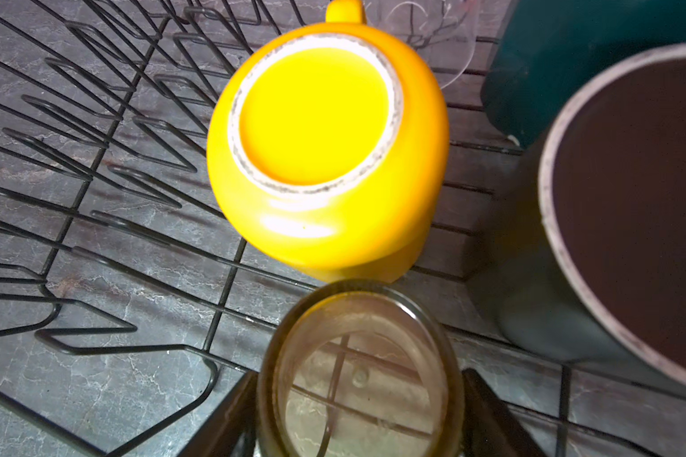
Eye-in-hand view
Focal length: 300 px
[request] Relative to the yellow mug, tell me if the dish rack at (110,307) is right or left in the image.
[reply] Left.
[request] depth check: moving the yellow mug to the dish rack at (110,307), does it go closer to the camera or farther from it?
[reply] Farther.
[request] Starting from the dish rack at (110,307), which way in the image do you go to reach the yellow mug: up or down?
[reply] Up.
